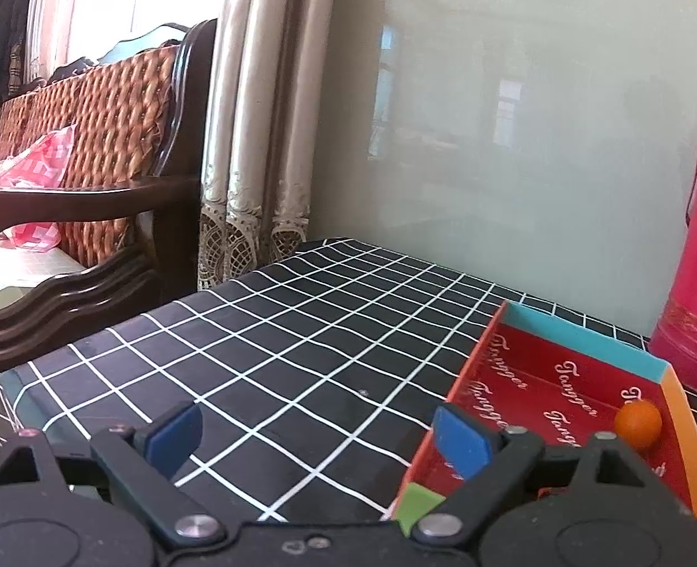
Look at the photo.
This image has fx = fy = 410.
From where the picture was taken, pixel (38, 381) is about 8.7 in away.
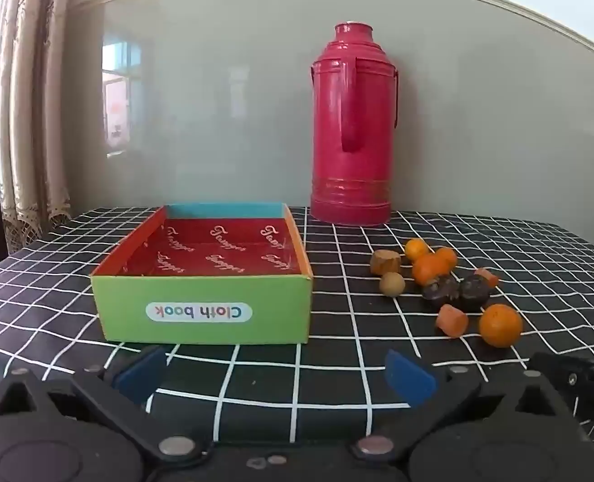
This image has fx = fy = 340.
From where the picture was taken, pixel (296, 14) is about 23.1 in away.
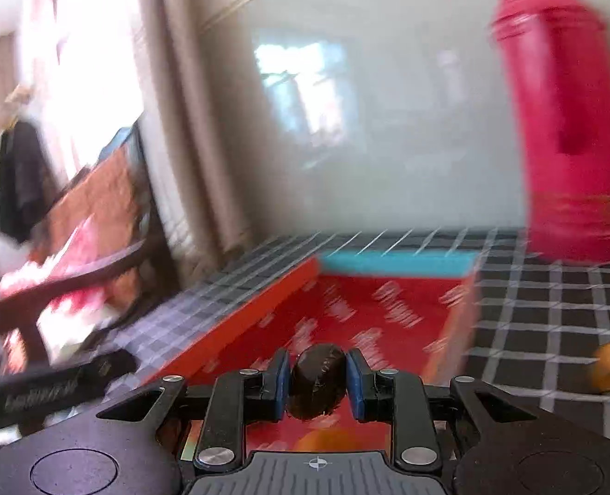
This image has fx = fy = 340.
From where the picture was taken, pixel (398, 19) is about 17.5 in away.
